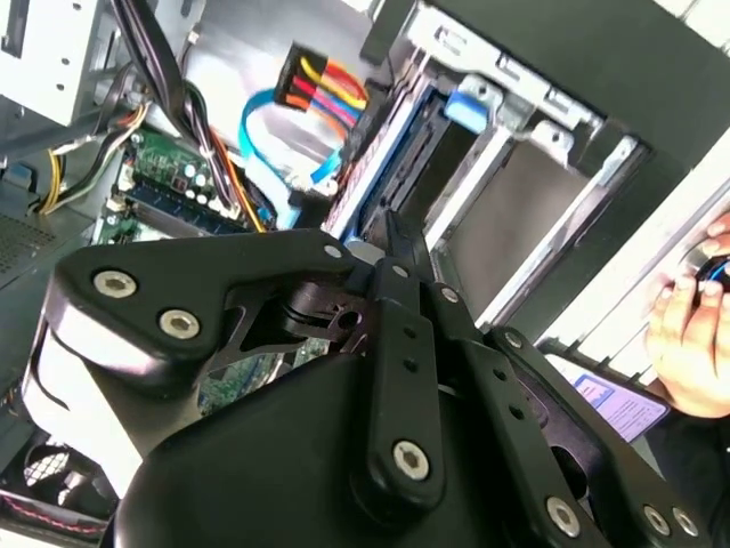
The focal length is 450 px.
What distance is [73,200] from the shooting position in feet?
1.160

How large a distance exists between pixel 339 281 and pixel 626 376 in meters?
0.432

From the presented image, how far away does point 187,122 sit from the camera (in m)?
0.261

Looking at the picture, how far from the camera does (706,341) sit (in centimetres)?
36.1

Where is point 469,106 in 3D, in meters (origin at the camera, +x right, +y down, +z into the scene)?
(0.040, -0.062, 0.171)

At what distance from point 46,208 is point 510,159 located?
0.342 metres

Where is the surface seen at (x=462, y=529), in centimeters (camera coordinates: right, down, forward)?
(1.5, 3.8, 6.6)

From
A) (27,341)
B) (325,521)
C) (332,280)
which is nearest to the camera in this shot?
(325,521)

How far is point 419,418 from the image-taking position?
72 mm

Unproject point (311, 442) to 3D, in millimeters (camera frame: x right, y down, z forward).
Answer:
(-8, 26, 68)

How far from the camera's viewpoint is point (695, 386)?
15.53 inches

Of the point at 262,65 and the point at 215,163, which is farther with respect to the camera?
the point at 262,65

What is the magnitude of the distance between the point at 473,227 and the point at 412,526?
0.283 m

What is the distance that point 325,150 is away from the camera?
0.339m

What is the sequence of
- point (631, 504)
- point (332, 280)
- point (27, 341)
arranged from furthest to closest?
point (27, 341)
point (332, 280)
point (631, 504)

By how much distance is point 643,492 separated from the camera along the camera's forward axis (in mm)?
85

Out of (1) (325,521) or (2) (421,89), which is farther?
(2) (421,89)

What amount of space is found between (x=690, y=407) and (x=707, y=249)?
6.26 inches

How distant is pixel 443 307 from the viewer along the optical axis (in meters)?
0.121

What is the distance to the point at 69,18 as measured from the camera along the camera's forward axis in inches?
6.22

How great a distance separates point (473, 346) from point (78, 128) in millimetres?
249

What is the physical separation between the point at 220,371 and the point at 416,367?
0.380 m

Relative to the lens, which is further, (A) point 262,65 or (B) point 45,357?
(A) point 262,65
